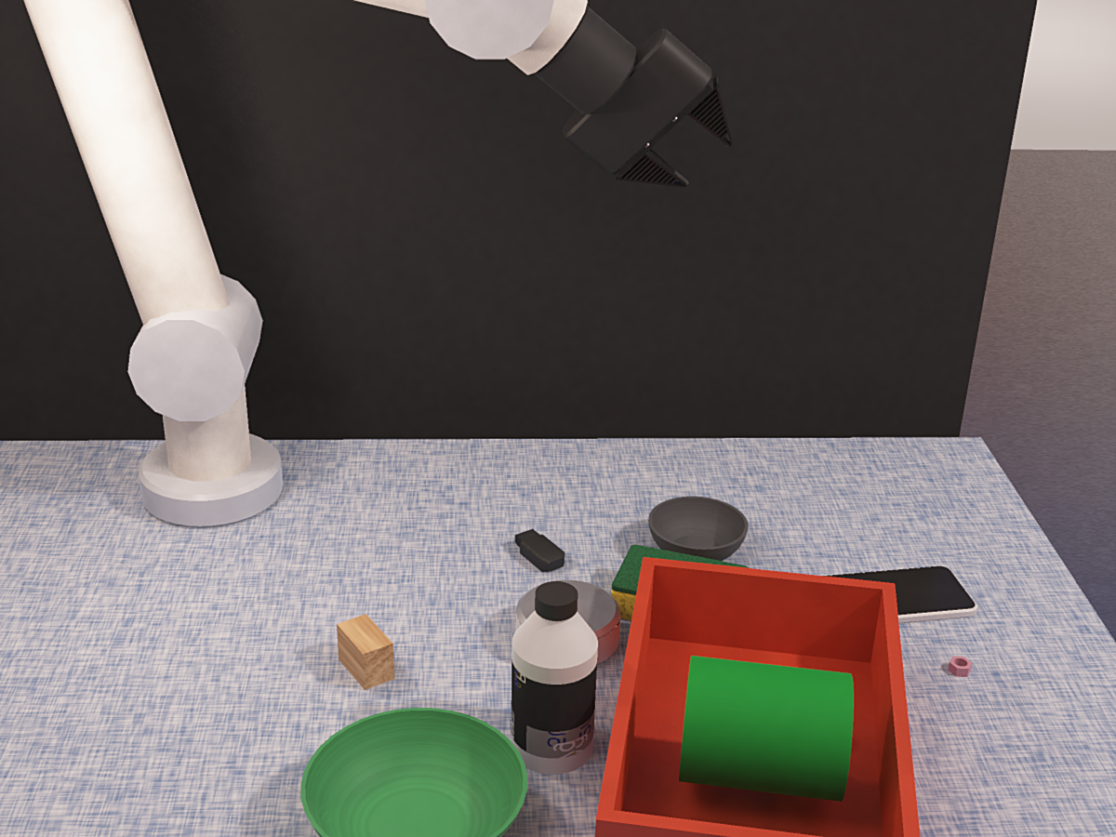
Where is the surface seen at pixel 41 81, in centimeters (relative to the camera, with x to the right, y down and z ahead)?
(-49.5, -32.3, 136.3)

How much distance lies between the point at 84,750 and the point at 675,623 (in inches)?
18.32

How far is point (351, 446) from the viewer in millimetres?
1450

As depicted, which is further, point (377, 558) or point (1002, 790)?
point (377, 558)

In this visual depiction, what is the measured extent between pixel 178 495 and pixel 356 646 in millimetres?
292

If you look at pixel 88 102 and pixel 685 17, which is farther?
pixel 685 17

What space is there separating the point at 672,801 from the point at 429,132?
715mm

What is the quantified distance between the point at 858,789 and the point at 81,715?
0.580 meters

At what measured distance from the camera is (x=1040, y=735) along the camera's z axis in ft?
3.547

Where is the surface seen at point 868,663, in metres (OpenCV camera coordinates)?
(0.251, 0.198, 1.149)

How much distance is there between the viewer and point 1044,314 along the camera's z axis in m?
4.176

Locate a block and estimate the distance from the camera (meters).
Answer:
(365, 651), 1.094 meters

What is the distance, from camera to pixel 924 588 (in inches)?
48.69

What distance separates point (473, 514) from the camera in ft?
4.397

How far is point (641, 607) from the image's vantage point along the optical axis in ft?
3.564

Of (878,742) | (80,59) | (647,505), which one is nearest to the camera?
(878,742)

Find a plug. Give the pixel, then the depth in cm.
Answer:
[539, 551], 126.0 cm

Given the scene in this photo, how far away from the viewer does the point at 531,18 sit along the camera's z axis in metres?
1.094

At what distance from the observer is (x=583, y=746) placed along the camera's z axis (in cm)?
103.0
